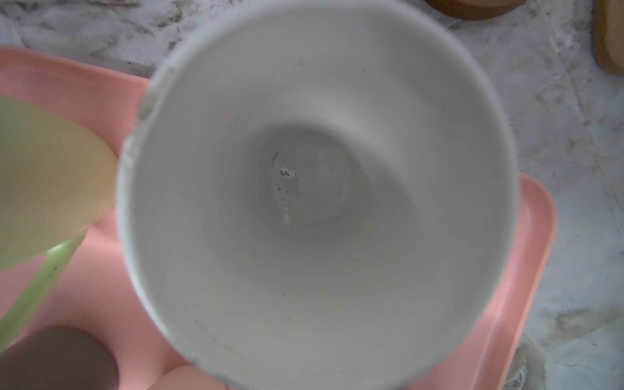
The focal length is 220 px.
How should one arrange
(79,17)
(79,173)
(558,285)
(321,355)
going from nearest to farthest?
(321,355) < (79,173) < (79,17) < (558,285)

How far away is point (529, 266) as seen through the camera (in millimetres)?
149

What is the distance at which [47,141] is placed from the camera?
101mm

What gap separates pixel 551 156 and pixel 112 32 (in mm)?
301

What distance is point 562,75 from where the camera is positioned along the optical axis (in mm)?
143

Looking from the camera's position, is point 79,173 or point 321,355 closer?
point 321,355

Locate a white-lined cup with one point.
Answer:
(314,188)

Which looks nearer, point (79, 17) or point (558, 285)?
point (79, 17)

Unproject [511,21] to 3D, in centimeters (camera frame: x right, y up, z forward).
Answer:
(13.0, 10.2, 13.9)

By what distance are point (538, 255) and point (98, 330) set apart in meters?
0.311

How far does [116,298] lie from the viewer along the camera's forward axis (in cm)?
15.6

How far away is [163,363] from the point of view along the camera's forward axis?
0.162m

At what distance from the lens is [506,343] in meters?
0.153

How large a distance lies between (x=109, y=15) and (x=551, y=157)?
11.98 inches

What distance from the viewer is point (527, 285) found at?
0.148 meters

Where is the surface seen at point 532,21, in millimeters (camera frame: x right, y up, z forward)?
(143, 103, 139)

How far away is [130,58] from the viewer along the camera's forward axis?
0.141 m

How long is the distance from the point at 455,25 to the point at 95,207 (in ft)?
0.801
